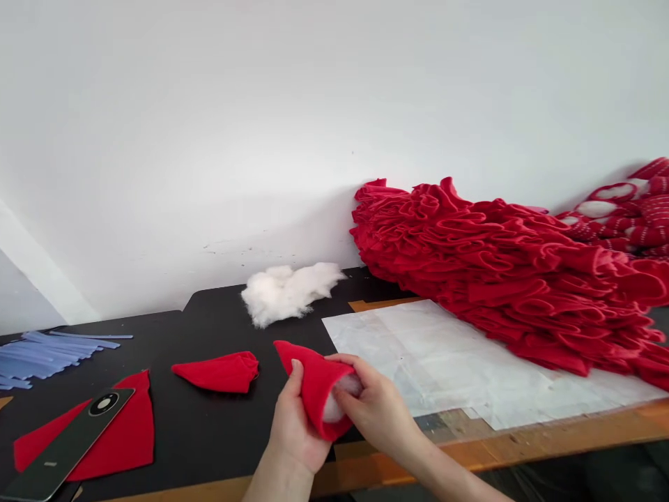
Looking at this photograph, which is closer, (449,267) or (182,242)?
(449,267)

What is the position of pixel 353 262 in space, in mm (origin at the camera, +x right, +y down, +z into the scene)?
(57, 52, 812)

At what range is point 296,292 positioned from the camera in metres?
0.546

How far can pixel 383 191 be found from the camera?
660mm

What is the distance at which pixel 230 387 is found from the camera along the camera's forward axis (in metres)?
0.329

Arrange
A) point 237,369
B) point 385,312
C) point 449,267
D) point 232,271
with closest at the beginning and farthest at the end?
1. point 237,369
2. point 449,267
3. point 385,312
4. point 232,271

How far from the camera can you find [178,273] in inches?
24.65

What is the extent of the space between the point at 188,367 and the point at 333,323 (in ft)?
1.064

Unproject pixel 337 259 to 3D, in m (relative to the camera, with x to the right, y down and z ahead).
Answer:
(0.001, 0.039, 0.795)

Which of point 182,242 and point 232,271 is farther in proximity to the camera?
point 232,271

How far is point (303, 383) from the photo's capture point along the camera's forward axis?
0.838 ft

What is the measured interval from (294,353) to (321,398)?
3.16 inches

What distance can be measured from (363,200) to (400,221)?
0.178 meters

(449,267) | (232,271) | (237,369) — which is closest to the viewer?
(237,369)

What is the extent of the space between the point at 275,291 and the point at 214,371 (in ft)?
0.805

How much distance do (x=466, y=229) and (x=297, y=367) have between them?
40.5cm

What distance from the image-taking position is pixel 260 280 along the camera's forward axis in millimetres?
545

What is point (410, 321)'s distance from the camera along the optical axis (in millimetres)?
538

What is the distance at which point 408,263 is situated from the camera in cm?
55.7

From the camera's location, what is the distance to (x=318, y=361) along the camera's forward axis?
0.922 feet

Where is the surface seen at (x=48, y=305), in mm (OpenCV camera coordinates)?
(-820, 215, 449)

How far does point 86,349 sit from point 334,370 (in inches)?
25.20

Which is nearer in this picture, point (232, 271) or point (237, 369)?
point (237, 369)
